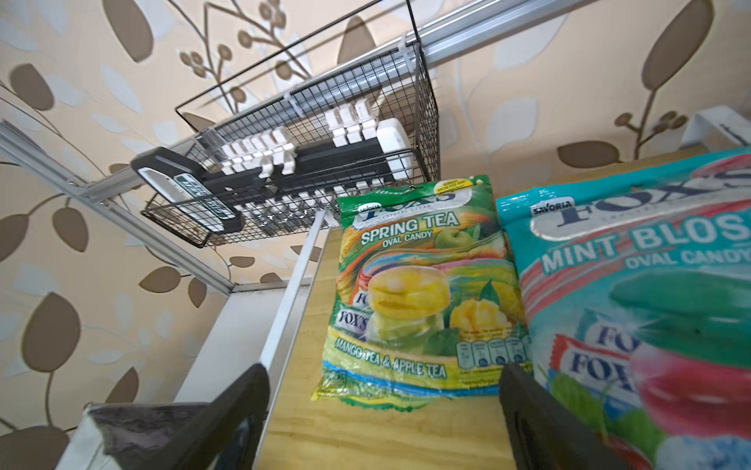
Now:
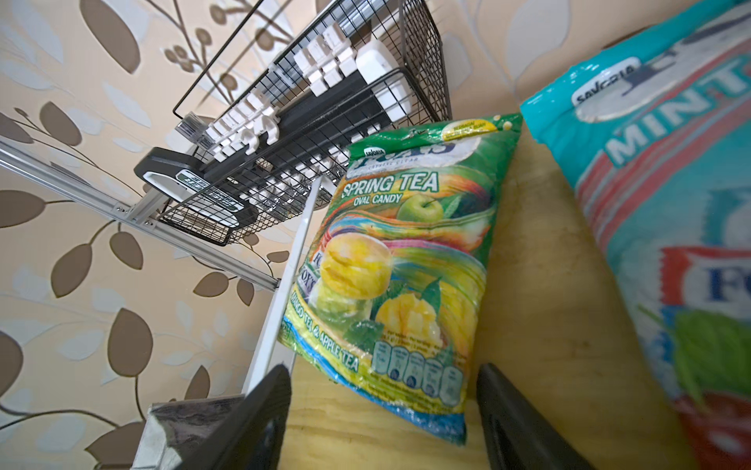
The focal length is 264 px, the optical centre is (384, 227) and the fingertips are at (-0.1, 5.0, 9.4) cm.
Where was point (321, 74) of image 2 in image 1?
[345, 132]
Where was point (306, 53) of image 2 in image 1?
[336, 113]
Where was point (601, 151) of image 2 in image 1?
[539, 259]
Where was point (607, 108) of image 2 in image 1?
[548, 230]
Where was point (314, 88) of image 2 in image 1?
[336, 140]
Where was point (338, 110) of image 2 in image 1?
[355, 165]
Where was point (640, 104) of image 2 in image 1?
[565, 238]
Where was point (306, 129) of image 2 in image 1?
[322, 172]
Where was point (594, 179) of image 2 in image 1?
[531, 275]
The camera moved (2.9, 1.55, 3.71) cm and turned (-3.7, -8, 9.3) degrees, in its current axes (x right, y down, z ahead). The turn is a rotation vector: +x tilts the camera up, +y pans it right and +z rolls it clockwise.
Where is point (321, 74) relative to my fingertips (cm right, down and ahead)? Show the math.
Same point in image 1: (345, 132)
Lens distortion: small
With the camera's turn undone = (345, 132) rotated by (3.7, 8, -9.3) degrees = (365, 119)
Shift in y = 119 - 74 = 45 px
Pixels from centre = 119 - 227 = -108 px
Depth = (focal length · move down - pixels from centre · move ahead) / shift = (264 · 1.55 - (-108) · 3.71) / 45 = (409.2 - (-400.68)) / 45 = 809.88 / 45 = 18.0 cm
Right of the camera ≈ -4.3 cm
Down from the camera ≈ -9.8 cm
Offset = (right, down, depth) - fingertips = (-4.3, -9.8, 18.0) - (-0.1, 5.0, 9.4) = (-4.2, -14.8, 8.6) cm
If I closed now, would that point be between the fingertips? no
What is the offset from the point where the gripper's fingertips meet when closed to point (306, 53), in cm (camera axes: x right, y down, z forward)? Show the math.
Same point in image 1: (336, 113)
Lens distortion: small
With the camera's turn undone = (336, 113) rotated by (3.7, 8, -9.3) degrees = (353, 101)
Shift in y = 101 - 53 = 48 px
Pixels from centre = 101 - 227 = -126 px
Depth = (focal length · move down - pixels from centre · move ahead) / shift = (264 · 1.55 - (-126) · 3.71) / 48 = (409.2 - (-467.46)) / 48 = 876.66 / 48 = 18.3 cm
Right of the camera ≈ -5.5 cm
Down from the camera ≈ -11.4 cm
Offset = (right, down, depth) - fingertips = (-5.5, -11.4, 18.3) - (-0.1, 5.0, 9.4) = (-5.4, -16.4, 8.9) cm
If I closed now, would that point be between the fingertips? no
